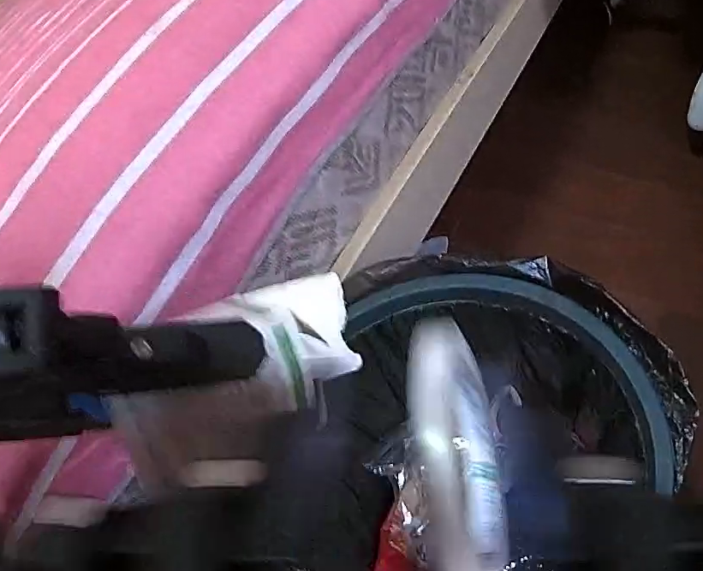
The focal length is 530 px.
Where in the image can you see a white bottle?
(459,467)

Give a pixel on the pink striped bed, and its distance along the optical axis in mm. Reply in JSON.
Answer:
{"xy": [236, 39], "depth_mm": 348}

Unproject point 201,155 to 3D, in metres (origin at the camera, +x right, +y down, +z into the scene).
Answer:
(-0.100, -0.084, 0.333)

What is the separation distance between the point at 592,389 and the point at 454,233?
43.2 cm

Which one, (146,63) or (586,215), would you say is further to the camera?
(586,215)

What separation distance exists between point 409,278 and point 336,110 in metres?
0.146

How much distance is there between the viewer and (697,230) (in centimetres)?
57.7

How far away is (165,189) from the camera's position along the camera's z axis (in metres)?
0.323

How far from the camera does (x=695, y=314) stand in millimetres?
531

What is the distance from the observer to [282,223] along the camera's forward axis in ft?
1.285

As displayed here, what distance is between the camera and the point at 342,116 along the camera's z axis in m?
0.402

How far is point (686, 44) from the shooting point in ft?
2.381

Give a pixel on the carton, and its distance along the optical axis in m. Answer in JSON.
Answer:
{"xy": [305, 330], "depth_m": 0.180}

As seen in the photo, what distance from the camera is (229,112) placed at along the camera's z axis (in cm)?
34.1

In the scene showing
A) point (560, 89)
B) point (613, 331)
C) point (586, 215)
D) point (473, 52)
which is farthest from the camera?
point (560, 89)

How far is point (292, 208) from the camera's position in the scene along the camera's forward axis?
395mm

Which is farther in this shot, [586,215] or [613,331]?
[586,215]

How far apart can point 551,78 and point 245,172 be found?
2.183ft

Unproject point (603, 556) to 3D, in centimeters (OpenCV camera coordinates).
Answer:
(3.4, 3.9, 6.2)

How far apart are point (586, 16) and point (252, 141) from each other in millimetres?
831
